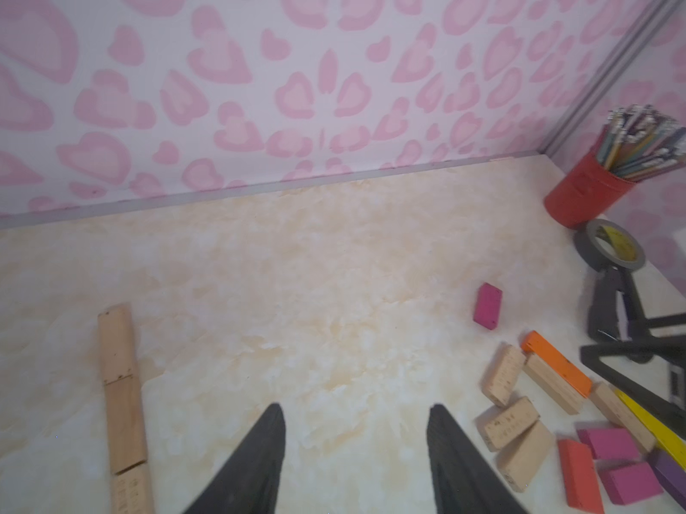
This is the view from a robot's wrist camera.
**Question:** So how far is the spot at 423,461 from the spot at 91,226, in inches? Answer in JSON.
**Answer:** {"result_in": 19.4}

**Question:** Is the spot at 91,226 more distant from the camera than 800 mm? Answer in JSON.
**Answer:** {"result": false}

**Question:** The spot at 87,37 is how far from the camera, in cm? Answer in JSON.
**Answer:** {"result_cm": 29.9}

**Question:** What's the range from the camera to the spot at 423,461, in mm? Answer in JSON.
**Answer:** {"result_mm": 305}

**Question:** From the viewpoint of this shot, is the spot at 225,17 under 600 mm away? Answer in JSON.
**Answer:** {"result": true}

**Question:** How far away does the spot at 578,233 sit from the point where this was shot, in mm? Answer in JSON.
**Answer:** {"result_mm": 512}

